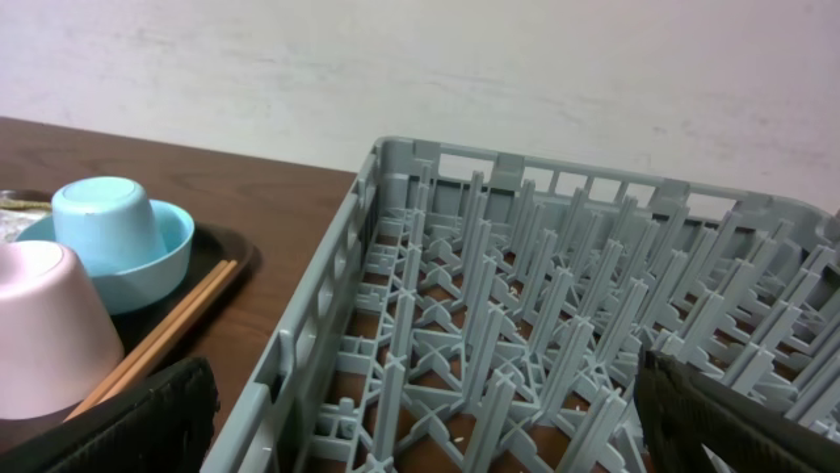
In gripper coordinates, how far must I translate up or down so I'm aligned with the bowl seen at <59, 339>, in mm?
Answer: 80 down
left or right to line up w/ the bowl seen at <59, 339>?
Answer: left
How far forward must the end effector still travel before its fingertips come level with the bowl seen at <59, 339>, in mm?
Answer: 117
